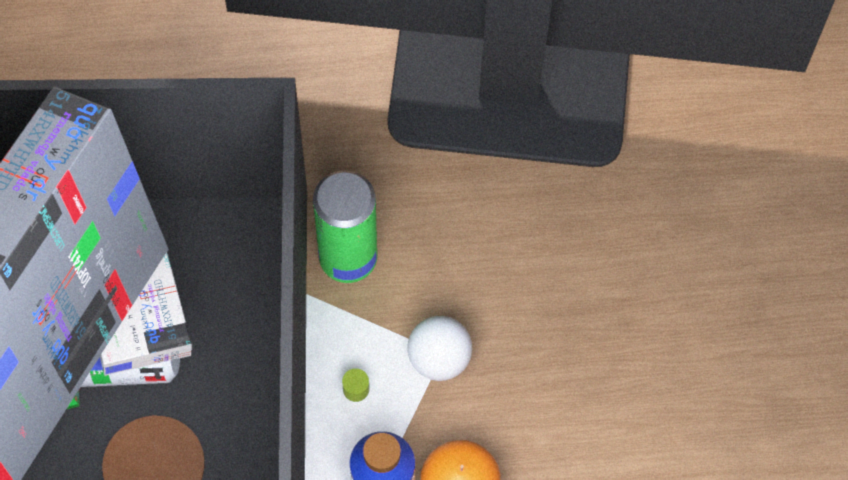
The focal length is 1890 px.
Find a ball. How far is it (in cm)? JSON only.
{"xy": [439, 348], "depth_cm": 162.5}
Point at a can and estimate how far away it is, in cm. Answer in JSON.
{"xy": [346, 226], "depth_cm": 158.7}
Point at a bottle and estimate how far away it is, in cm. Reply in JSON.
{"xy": [382, 458], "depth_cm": 152.9}
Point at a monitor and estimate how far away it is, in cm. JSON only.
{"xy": [573, 71], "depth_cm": 178.4}
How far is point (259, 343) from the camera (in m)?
1.68
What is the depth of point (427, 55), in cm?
178.9
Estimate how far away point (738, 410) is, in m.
1.66
